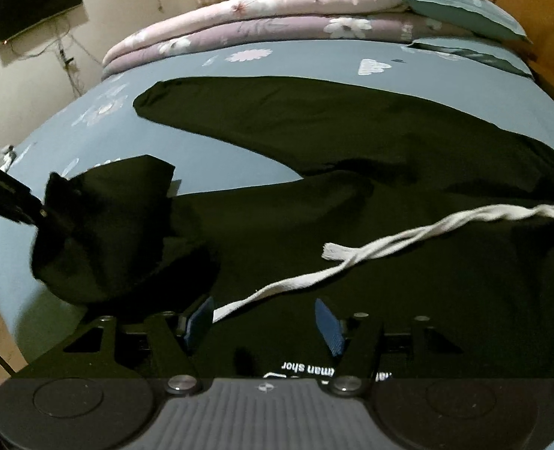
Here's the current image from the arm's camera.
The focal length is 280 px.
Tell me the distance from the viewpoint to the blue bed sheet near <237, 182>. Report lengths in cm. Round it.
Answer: 31 cm
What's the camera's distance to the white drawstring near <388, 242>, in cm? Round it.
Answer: 21 cm
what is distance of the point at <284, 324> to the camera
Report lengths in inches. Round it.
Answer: 8 in
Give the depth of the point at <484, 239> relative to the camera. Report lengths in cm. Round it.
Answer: 19 cm
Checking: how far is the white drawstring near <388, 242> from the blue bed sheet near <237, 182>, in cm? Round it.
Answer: 18 cm
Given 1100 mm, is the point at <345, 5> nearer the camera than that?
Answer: yep
